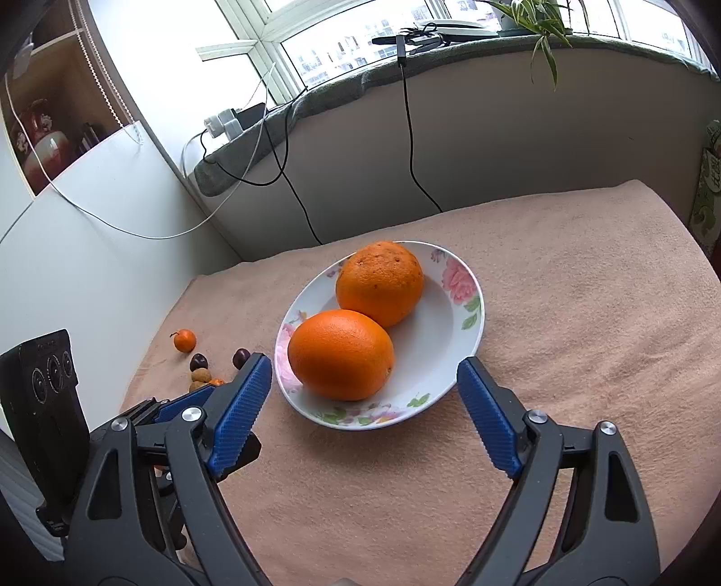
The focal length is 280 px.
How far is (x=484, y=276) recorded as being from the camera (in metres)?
0.23

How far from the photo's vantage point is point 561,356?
153mm

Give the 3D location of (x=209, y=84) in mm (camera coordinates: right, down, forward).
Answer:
(-446, -586, 559)

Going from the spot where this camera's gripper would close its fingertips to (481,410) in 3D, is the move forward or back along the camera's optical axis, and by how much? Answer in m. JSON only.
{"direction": "back", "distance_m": 0.045}

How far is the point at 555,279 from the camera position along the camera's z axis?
19.6 cm

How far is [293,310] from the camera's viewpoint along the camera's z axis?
263 mm

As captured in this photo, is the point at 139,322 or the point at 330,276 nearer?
the point at 330,276

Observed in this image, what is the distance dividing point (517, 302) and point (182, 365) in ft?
1.41

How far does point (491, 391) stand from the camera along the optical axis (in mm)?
83

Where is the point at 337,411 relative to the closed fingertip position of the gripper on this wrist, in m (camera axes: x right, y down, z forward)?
(-0.018, 0.051, 0.047)

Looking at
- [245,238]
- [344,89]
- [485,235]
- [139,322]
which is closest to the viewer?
[485,235]

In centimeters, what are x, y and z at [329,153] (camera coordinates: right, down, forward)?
(-5.4, -21.6, 42.0)

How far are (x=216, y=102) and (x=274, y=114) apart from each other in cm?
41.0

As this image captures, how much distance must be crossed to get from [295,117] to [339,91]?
8.1 centimetres

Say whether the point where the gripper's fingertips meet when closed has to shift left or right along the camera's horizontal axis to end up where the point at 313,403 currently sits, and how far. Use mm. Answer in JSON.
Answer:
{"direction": "left", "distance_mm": 37}

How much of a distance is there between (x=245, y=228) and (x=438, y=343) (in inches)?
20.90

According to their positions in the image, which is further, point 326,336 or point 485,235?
point 485,235

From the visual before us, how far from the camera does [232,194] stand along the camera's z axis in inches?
20.44

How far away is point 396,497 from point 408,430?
1.90 inches

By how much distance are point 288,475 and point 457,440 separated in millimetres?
130

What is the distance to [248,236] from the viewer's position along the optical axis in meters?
0.60

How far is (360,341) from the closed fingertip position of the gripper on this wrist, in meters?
0.04

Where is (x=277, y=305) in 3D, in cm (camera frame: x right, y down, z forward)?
(-10.5, 2.5, 33.4)

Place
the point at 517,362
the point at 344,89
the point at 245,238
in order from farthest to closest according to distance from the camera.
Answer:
the point at 245,238 → the point at 344,89 → the point at 517,362

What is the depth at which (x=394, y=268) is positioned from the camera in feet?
0.67

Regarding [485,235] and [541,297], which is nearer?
[541,297]

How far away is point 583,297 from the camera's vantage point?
172 mm
